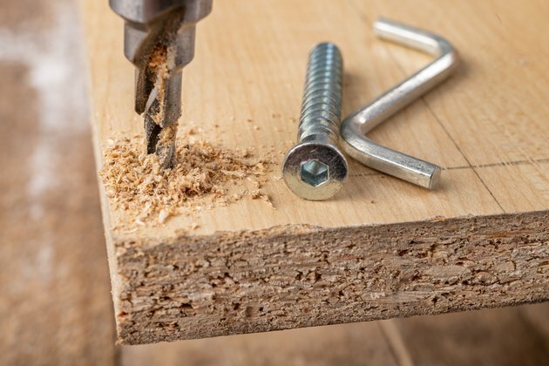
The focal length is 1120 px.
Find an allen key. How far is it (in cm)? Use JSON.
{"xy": [399, 102], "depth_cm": 21.0}
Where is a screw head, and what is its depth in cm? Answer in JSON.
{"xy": [315, 170], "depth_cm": 18.1}
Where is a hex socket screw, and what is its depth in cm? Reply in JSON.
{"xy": [319, 130], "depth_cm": 18.4}
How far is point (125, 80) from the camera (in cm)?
22.0
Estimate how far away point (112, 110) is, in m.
0.208
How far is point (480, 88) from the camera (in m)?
0.223
